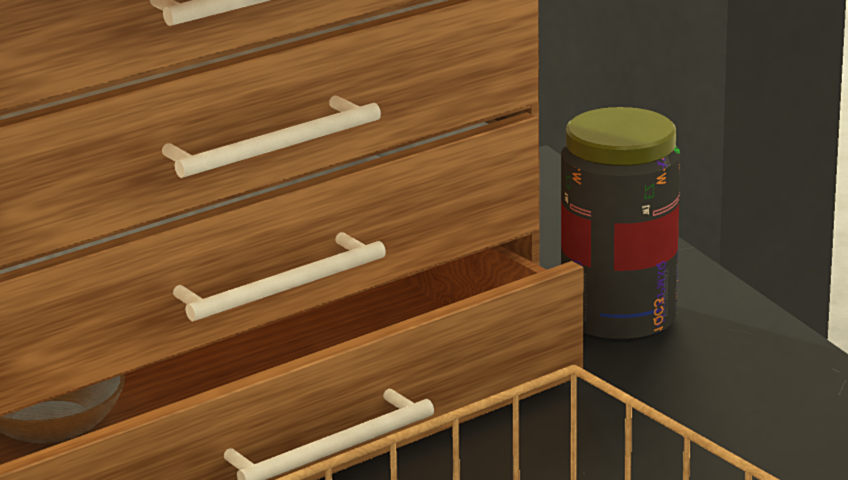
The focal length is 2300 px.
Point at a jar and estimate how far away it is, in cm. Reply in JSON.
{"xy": [622, 220], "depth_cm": 159.6}
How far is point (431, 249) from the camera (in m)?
1.522
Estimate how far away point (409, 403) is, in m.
1.456
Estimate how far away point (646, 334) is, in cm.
163.7
